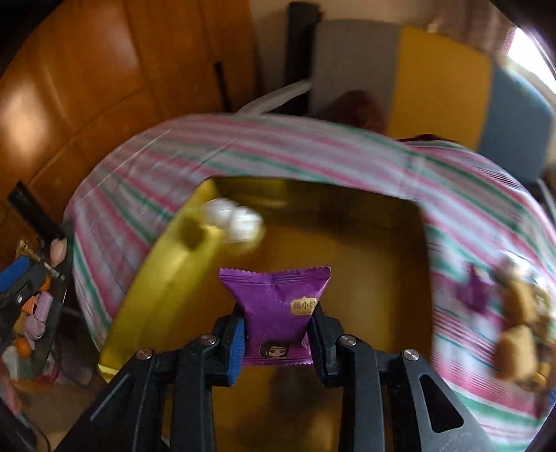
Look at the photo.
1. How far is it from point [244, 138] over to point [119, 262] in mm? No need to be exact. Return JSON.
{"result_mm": 349}
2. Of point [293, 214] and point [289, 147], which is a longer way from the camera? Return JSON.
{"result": "point [289, 147]"}
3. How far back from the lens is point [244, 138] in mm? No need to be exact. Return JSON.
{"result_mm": 421}
